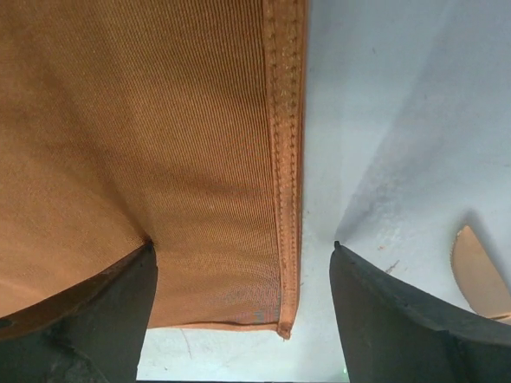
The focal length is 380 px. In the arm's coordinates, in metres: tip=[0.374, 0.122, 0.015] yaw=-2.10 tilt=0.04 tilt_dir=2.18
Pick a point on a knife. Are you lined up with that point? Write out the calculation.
Knife: pixel (481, 285)
Where the gripper would land: (242, 244)
Error right in the picture ~ 0.116 m
Error up in the picture ~ -0.036 m
Picture right, in the arm's axes = (cos(yaw), sin(yaw)) = (cos(-2.10), sin(-2.10)) = (-0.505, -0.863)
Picture up, in the arm's axes = (-sin(yaw), cos(yaw)) = (0.863, -0.505)
Move = error right * picture right + error up * picture up = 0.116 * (-0.505, -0.863) + (-0.036) * (0.863, -0.505) = (-0.090, -0.082) m
New position = tip + move = (0.374, 0.122) + (-0.090, -0.082) = (0.284, 0.040) m
Distance to move = sqrt((-0.090)**2 + (-0.082)**2) = 0.122 m
Lined up (within 0.02 m)? 0.122 >= 0.02, so no
